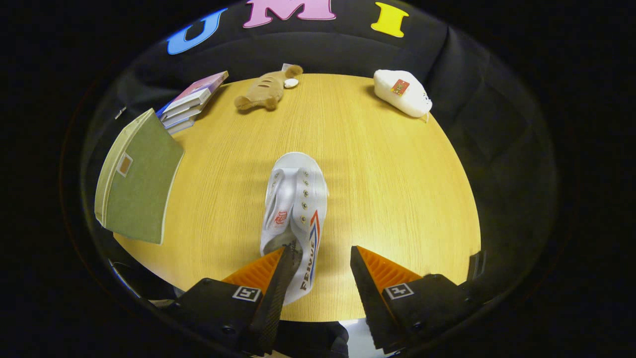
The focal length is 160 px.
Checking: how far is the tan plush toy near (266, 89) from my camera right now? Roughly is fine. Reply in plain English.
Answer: The tan plush toy near (266, 89) sits 33 centimeters from the camera.
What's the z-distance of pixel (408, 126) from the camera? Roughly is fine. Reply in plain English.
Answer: In this image, the depth of pixel (408, 126) is roughly 35 centimeters.
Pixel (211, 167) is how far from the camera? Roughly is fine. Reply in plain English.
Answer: The picture puts pixel (211, 167) at a depth of 29 centimeters.
